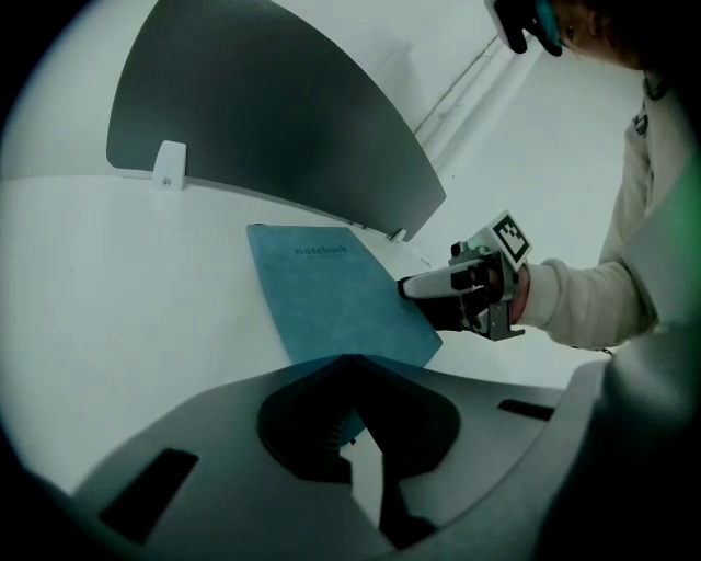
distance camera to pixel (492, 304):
16.2 centimetres
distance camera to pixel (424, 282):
17.0 centimetres
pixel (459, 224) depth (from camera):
68.1 centimetres
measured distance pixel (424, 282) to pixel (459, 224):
71.2 centimetres
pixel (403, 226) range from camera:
55.7 centimetres
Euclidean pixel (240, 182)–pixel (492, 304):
38.0 centimetres
